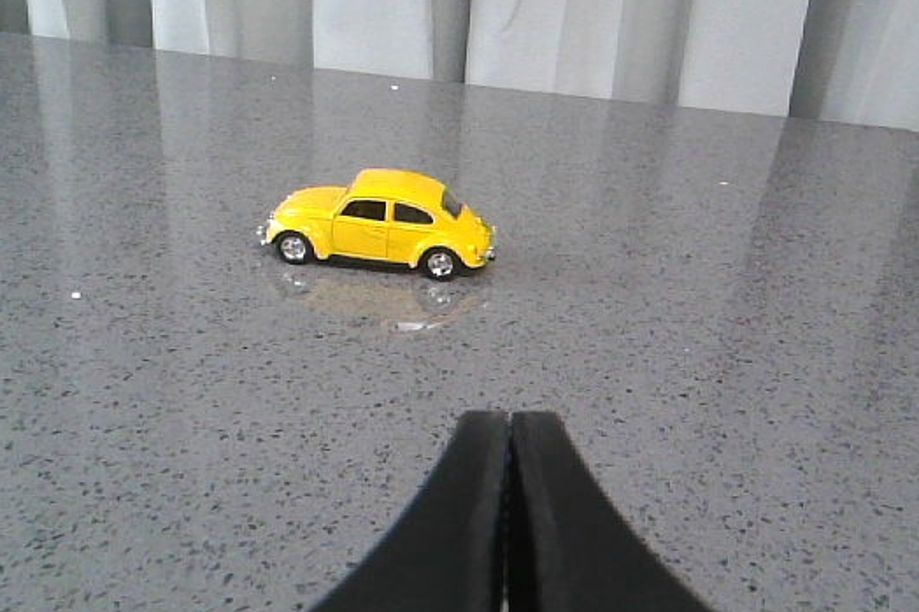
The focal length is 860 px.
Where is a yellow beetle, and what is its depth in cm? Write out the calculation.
Location: (398, 214)
Edges: (276, 209), (492, 232)
Size in pixels = √((492 - 276)² + (232 - 209)²) = 217 px
Actual size ≈ 10.3 cm
Distance from the camera = focal length · actual size / size in pixels = 860 · 10.3 / 217 = 40.8 cm
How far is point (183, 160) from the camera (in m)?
0.51
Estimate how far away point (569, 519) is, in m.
0.08
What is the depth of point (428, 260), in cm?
40.5
